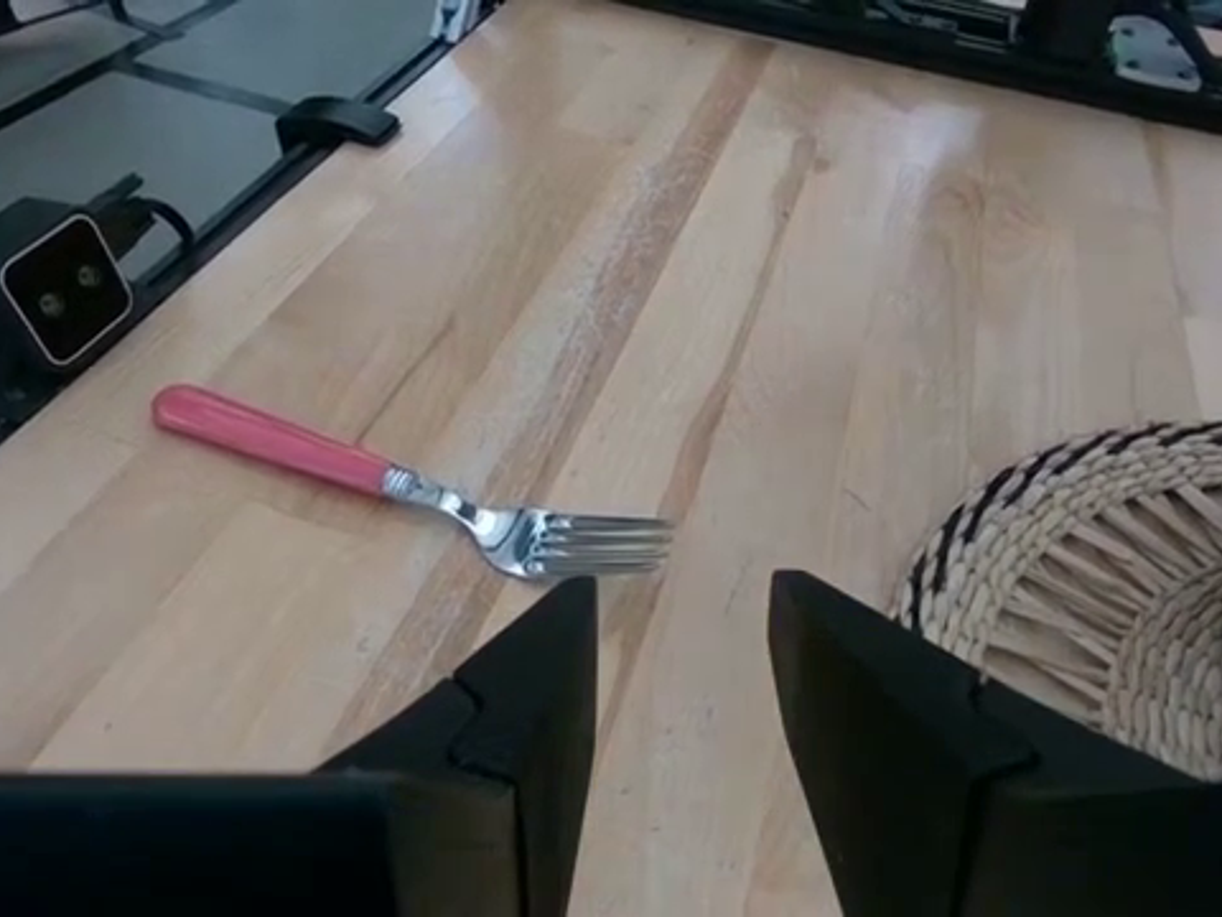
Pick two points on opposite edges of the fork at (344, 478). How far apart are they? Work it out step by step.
Real size ≈ 18.2 cm
Edges: (157, 425), (654, 567)
Apparent size = sqrt((654 - 157)^2 + (567 - 425)^2) = 517 px
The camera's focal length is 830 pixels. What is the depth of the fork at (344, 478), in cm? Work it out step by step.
Distance = focal length * real size / apparent size = 830 * 18.2 / 517 = 29.2 cm
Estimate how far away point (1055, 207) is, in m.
0.434
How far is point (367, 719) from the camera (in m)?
0.229
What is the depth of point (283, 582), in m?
0.254
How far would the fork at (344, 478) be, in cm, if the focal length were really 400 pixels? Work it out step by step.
Distance = focal length * real size / apparent size = 400 * 18.2 / 517 = 14.1 cm
